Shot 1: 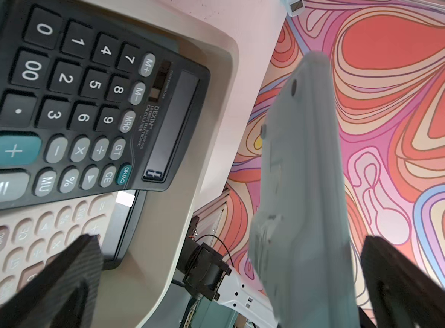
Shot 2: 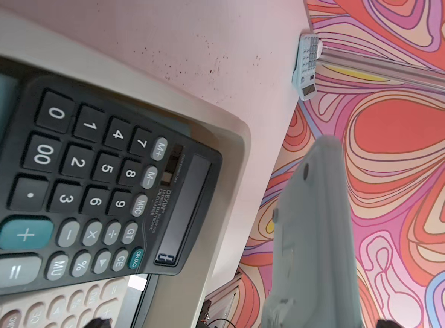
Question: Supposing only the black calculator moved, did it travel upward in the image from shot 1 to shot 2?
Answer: no

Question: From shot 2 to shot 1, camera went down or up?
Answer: down

